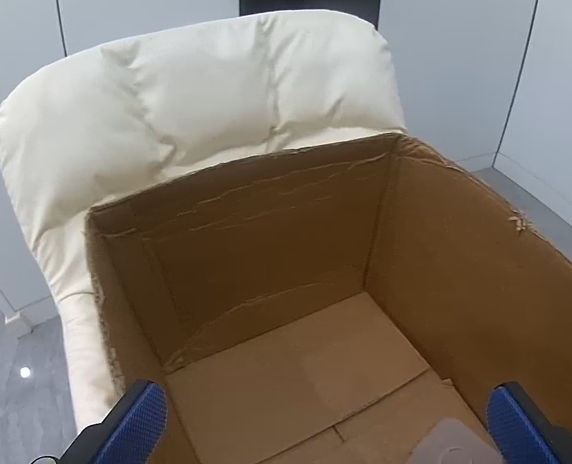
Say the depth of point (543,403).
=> Roughly 24.9 cm.
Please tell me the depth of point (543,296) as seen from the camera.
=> About 23.7 cm.
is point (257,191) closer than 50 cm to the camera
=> Yep
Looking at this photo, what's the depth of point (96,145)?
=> About 36.3 cm from the camera.
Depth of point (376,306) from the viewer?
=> Looks like 44.8 cm.
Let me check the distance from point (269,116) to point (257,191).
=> Close to 20.7 cm.
